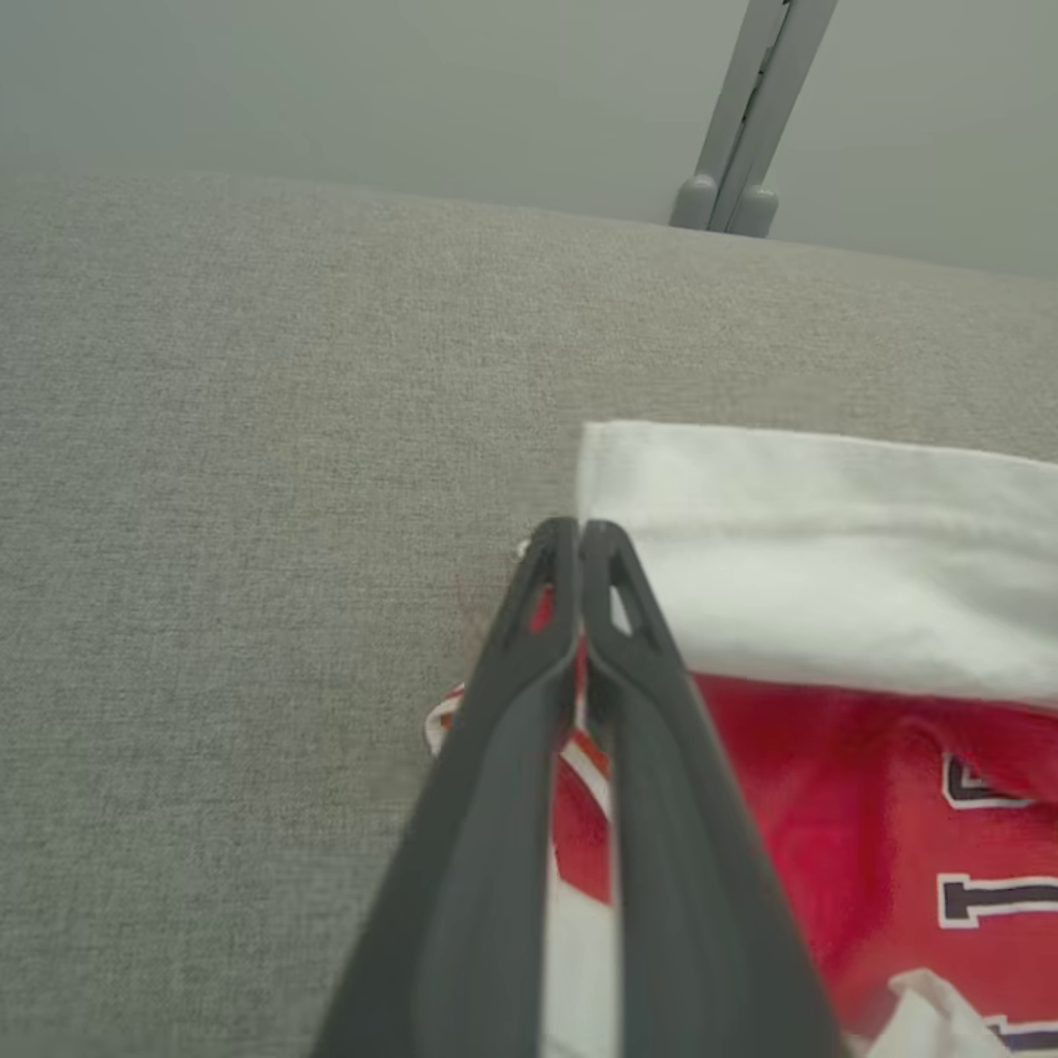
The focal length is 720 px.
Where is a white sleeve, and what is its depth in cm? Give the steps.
Position in the image: (910, 557)
Endpoints: (897, 692), (921, 445)
Apparent span = √((921 − 897)² + (692 − 445)²) = 248 px
Actual span ≈ 4.8 cm
Depth = focal length × actual span / apparent span = 720 × 4.8 / 248 = 13.9 cm
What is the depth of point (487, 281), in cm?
31.2
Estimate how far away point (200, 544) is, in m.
0.20
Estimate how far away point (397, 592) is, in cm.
20.5
